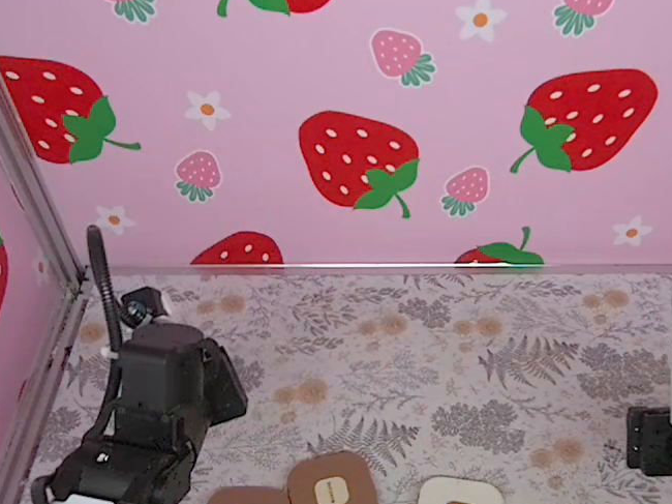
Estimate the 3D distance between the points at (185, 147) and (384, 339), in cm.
40.2
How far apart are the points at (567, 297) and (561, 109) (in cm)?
30.0
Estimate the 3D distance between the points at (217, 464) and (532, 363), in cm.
47.4
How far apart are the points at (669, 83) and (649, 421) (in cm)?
52.1
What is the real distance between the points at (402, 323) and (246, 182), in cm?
31.9
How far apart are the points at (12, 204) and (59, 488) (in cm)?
72.7
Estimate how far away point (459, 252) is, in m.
1.251
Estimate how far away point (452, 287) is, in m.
1.215
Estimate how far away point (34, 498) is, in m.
0.524
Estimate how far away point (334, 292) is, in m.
1.210
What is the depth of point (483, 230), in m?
1.207
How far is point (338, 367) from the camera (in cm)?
111.3
